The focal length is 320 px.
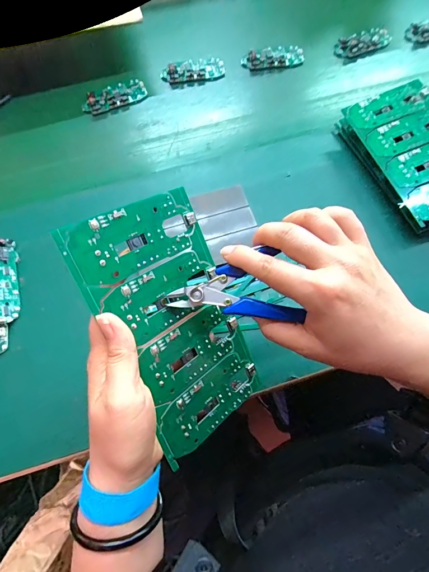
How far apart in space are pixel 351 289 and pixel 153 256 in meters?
0.138

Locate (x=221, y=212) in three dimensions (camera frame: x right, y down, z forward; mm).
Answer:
(8, -89, 391)

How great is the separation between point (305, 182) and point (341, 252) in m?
0.241

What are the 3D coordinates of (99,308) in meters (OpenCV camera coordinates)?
(-0.075, 0.014, 0.211)

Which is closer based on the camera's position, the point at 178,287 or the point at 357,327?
the point at 357,327

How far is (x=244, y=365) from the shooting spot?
29.2 centimetres

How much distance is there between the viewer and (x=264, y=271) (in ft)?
0.706

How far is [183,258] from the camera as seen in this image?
0.257 metres

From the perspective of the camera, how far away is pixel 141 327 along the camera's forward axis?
9.08 inches

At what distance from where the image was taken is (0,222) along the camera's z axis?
0.387 metres

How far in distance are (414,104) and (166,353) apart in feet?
1.422

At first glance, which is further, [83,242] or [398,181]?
[398,181]

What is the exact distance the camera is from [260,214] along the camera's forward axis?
0.391 meters

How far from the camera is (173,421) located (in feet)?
0.796

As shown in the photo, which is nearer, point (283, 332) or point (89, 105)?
point (283, 332)

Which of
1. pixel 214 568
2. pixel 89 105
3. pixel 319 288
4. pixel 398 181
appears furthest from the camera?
pixel 89 105

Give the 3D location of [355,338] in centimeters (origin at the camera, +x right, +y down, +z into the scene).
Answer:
(8.8, 3.3, 20.2)

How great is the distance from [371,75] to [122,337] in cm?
56.5

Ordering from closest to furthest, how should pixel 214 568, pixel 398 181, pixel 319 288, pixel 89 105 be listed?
pixel 319 288 < pixel 214 568 < pixel 398 181 < pixel 89 105

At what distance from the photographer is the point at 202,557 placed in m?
0.222

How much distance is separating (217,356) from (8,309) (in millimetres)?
237

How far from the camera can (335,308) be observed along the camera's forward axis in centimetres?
19.8

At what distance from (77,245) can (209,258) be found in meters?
0.107
